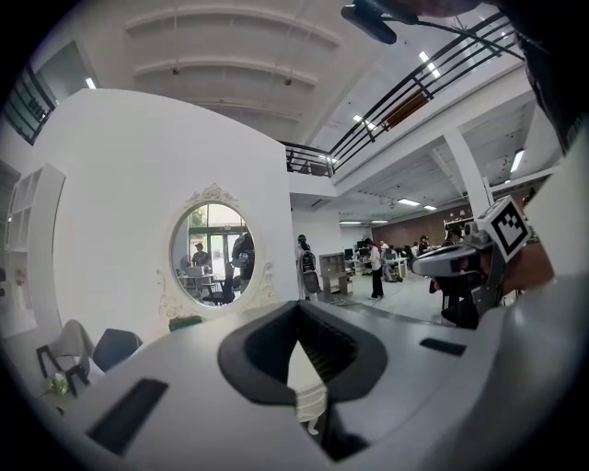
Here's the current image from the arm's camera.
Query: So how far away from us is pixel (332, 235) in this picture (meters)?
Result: 4.33
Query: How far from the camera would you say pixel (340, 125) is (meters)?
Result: 4.13
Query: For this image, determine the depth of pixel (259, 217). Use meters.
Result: 0.79
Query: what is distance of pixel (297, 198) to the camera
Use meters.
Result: 3.05
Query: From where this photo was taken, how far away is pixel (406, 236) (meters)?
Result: 5.02
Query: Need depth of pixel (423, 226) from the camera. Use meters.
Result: 4.45
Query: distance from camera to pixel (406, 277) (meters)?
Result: 4.37
